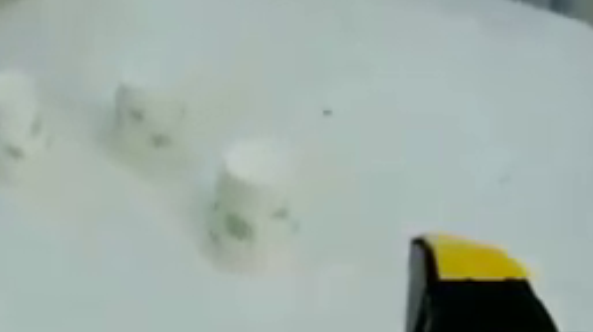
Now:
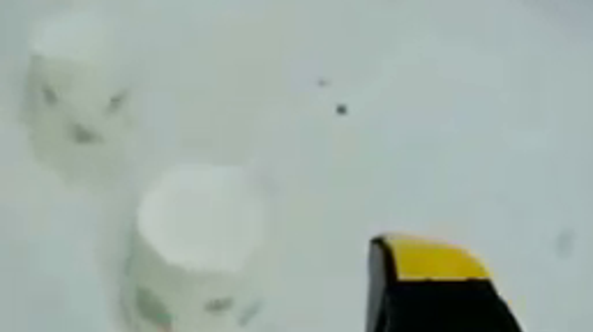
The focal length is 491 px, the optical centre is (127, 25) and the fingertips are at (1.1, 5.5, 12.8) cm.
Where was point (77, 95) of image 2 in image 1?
[157, 113]
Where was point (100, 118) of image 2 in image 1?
[174, 128]
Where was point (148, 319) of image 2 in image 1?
[238, 237]
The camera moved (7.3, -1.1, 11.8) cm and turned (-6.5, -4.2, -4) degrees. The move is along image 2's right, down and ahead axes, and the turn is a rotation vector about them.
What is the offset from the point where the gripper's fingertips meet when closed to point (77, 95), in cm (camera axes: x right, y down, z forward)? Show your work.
Same point in image 1: (157, 113)
Lens distortion: small
With the camera's turn undone = (157, 113) rotated by (6.5, 4.2, 4) degrees = (188, 60)
Shift in x = 188 − 77 = 111 px
Pixels from centre = 188 − 127 = 61 px
Depth = (focal length × move right − pixels from centre × move ahead) ÷ shift = (491 × 7.3 − 61 × 11.8) ÷ 111 = (3584.3 − 719.8) ÷ 111 = 2864.5 ÷ 111 = 25.8 cm
Right of the camera = (x − centre x) × depth ÷ focal length = (77 − 127) × 25.8 ÷ 491 = -2.6 cm
Down from the camera = (y − centre y) × depth ÷ focal length = (95 − 25) × 25.8 ÷ 491 = 3.7 cm
From the fingertips = (right, down, depth) − fingertips = (-2.6, 3.7, 25.8) − (1.1, 5.5, 12.8) = (-3.7, -1.8, 13.0) cm
Is that point where the fingertips would close? no
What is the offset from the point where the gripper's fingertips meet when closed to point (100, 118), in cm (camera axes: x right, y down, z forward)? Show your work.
Same point in image 1: (174, 128)
Lens distortion: small
With the camera's turn undone = (174, 128) rotated by (6.5, 4.2, 4) degrees = (204, 76)
Shift in x = 204 − 100 = 104 px
Pixels from centre = 204 − 127 = 77 px
Depth = (focal length × move right − pixels from centre × move ahead) ÷ shift = (491 × 7.3 − 77 × 11.8) ÷ 104 = (3584.3 − 908.6) ÷ 104 = 2675.7 ÷ 104 = 25.7 cm
Right of the camera = (x − centre x) × depth ÷ focal length = (100 − 127) × 25.7 ÷ 491 = -1.4 cm
Down from the camera = (y − centre y) × depth ÷ focal length = (118 − 25) × 25.7 ÷ 491 = 4.9 cm
From the fingertips = (right, down, depth) − fingertips = (-1.4, 4.9, 25.7) − (1.1, 5.5, 12.8) = (-2.5, -0.6, 12.9) cm
Is that point where the fingertips would close? no
